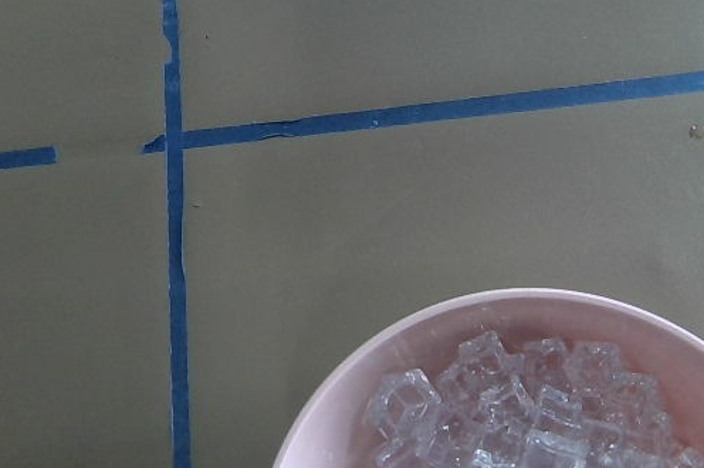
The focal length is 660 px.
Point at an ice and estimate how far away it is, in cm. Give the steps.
Position in the image: (403, 406)
Edges: (374, 423), (430, 385)
Apparent size = sqrt((430 - 374)**2 + (423 - 385)**2) = 68 px
True size ~ 3.0 cm
Depth = focal length * true size / apparent size = 660 * 3.0 / 68 = 29.1 cm
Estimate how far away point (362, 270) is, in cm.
34.5
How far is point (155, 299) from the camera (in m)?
0.358
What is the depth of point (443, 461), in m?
0.284
